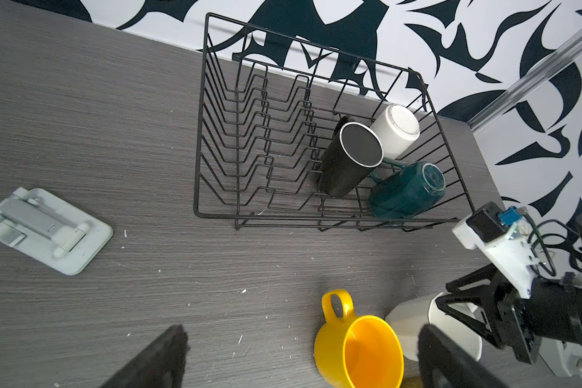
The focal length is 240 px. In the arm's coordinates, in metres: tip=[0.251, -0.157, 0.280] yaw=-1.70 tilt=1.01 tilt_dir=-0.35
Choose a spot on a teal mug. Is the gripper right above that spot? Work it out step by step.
Teal mug: at (402, 195)
Where the gripper would land: (229, 344)
Error right in the image ~ 0.239 m
Error up in the image ~ 0.199 m
Image right, in the arm's axes = (cos(yaw), sin(yaw)) = (cos(-1.70), sin(-1.70)) = (-0.129, -0.992)
Image up, in the arm's axes = (-sin(yaw), cos(yaw)) = (0.992, -0.129)
Move = error right * image right + error up * image up = 0.239 * (-0.129, -0.992) + 0.199 * (0.992, -0.129) = (0.167, -0.263) m
Target = tip + move = (0.251, -0.157) + (0.167, -0.263) = (0.418, -0.420) m
Distance to move = sqrt(0.167**2 + (-0.263)**2) = 0.312 m
Lined up (within 0.02 m)? 0.312 >= 0.02, so no
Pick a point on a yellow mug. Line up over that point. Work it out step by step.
Yellow mug: at (359, 353)
Where the gripper would land: (229, 344)
Error right in the image ~ 0.188 m
Error up in the image ~ -0.012 m
Image right, in the arm's axes = (cos(yaw), sin(yaw)) = (cos(-1.70), sin(-1.70)) = (-0.129, -0.992)
Image up, in the arm's axes = (-sin(yaw), cos(yaw)) = (0.992, -0.129)
Move = error right * image right + error up * image up = 0.188 * (-0.129, -0.992) + (-0.012) * (0.992, -0.129) = (-0.036, -0.185) m
Target = tip + move = (0.251, -0.157) + (-0.036, -0.185) = (0.215, -0.342) m
Distance to move = sqrt((-0.036)**2 + (-0.185)**2) = 0.188 m
Lined up already (within 0.02 m)? 0.188 >= 0.02, so no
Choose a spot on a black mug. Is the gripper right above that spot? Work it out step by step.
Black mug: at (354, 153)
Where the gripper would land: (229, 344)
Error right in the image ~ 0.138 m
Error up in the image ~ 0.233 m
Image right, in the arm's axes = (cos(yaw), sin(yaw)) = (cos(-1.70), sin(-1.70)) = (-0.129, -0.992)
Image up, in the arm's axes = (-sin(yaw), cos(yaw)) = (0.992, -0.129)
Move = error right * image right + error up * image up = 0.138 * (-0.129, -0.992) + 0.233 * (0.992, -0.129) = (0.213, -0.167) m
Target = tip + move = (0.251, -0.157) + (0.213, -0.167) = (0.464, -0.324) m
Distance to move = sqrt(0.213**2 + (-0.167)**2) = 0.271 m
Lined up (within 0.02 m)? 0.271 >= 0.02, so no
